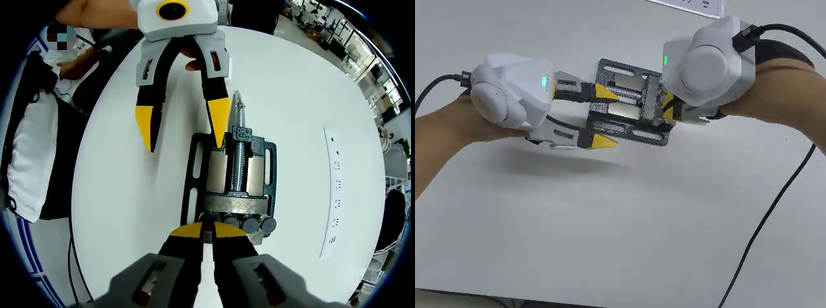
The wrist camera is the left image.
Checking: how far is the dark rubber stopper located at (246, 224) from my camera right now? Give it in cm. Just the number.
12.5
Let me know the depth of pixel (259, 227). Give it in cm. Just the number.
12.7
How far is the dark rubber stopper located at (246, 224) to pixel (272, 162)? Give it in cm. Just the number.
11.5
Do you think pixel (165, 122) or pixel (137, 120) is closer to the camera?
pixel (137, 120)
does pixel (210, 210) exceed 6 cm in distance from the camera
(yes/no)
Yes.
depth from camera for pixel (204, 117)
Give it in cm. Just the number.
22.4
